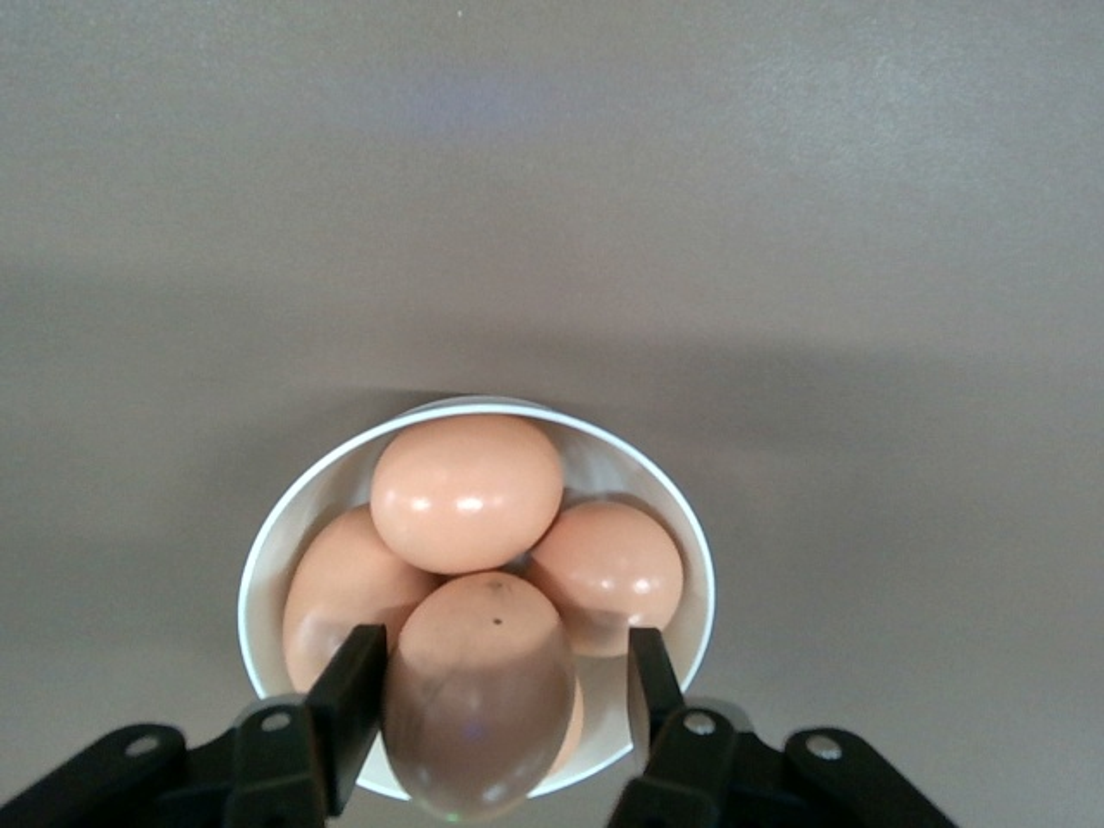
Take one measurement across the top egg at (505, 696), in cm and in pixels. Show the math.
True size ≈ 4.2 cm
Edge pixels: (385, 696), (578, 696)
Size in the image = 578 - 385 = 193 px
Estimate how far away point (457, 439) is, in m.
0.160
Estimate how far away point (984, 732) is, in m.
0.264
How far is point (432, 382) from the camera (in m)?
0.193
